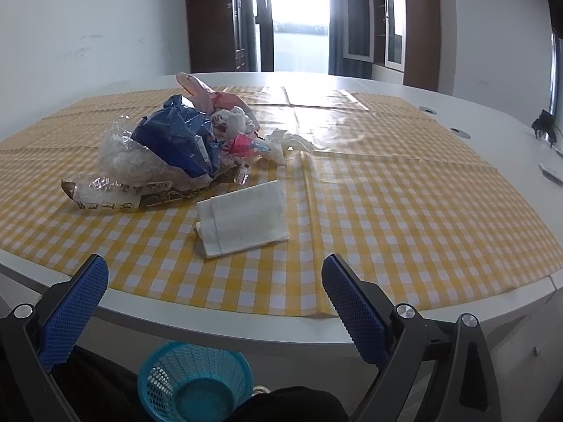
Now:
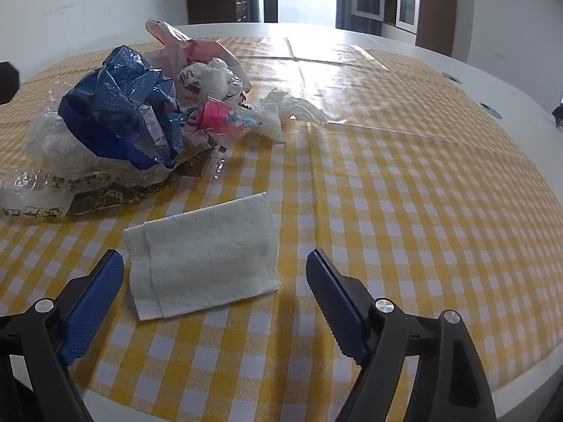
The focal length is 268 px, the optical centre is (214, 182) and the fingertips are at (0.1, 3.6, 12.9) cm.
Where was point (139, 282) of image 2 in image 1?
[208, 232]
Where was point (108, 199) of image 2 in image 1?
[172, 195]
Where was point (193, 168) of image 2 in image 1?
[228, 177]
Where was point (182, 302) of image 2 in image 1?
[233, 244]
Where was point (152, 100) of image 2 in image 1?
[201, 133]
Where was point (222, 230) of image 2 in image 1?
[256, 200]
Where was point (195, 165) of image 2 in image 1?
[230, 175]
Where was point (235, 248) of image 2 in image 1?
[263, 210]
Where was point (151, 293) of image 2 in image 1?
[215, 238]
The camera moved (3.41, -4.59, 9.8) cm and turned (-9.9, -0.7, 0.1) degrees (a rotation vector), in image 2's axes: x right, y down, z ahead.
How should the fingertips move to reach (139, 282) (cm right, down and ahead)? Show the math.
Same point in image 1: (208, 232)
Lens distortion: too large to triangulate
Depth by eye ~ 12.1 cm
Right of the camera ~ -3.7 cm
Down from the camera ~ 4.9 cm
From the fingertips = (right, down, depth) - fingertips = (-3.7, 4.9, 12.1) - (0.1, 3.6, 12.9) = (-3.8, 1.3, -0.8) cm
Between the fingers? maybe
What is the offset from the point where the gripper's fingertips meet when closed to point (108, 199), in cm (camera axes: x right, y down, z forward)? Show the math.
Same point in image 1: (172, 195)
Lens distortion: too large to triangulate
Depth by eye ~ 18.2 cm
Right of the camera ~ -7.7 cm
Down from the camera ~ 1.2 cm
From the fingertips = (right, down, depth) - fingertips = (-7.7, 1.2, 18.2) - (0.1, 3.6, 12.9) = (-7.8, -2.4, 5.3) cm
Between the fingers? no
